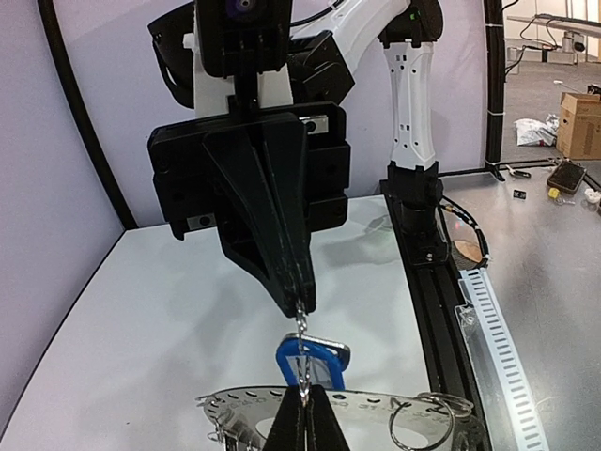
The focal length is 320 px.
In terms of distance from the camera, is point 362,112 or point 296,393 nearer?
point 296,393

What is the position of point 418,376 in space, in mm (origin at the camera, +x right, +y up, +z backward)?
(155, -186, -351)

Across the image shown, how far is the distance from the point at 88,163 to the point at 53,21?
1.327ft

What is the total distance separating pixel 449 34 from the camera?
539 mm

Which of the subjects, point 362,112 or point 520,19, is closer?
point 362,112

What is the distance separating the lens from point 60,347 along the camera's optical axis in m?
0.504

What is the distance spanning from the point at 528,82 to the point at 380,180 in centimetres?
455.8

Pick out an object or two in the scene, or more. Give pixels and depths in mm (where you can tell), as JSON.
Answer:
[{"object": "blue oval plastic-tagged key", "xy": [318, 357], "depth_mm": 105}, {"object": "flat dark grey perforated keyring", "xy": [372, 405]}]

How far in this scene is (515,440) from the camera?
0.242 m

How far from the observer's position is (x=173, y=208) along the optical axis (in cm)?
15.8

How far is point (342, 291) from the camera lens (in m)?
0.502

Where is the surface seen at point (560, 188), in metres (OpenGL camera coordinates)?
(0.616, 0.089, -0.562)

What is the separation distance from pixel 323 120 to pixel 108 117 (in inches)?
30.56

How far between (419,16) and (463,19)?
0.316m

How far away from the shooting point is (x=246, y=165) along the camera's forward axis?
0.121 metres

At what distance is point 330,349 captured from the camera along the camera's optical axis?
10.6cm

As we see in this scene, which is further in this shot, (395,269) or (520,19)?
(520,19)

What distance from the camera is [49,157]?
0.600 meters
